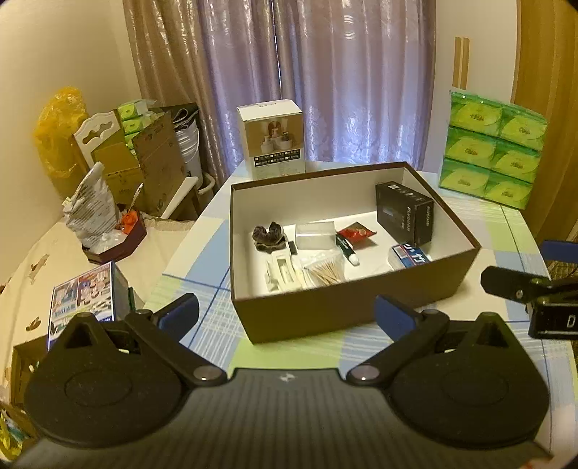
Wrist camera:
Operator: Find the distance between the point at (228, 166) and the camera.
Robot: 68.8 in
Operator: What is the distance between the camera and the blue-labelled pack at (410, 255)?
Robot: 16.5 in
Operator: Of the dark clip at (268, 235) and the white carton at (271, 139), is the latter farther from the camera? Answer yes or no.
Robot: Yes
Operator: Work out how far the point at (465, 187) is from the camera's viewpoint.
Robot: 22.3 in
Operator: Of the point at (400, 125) and the point at (130, 273), which has the smaller depth?
Robot: The point at (130, 273)
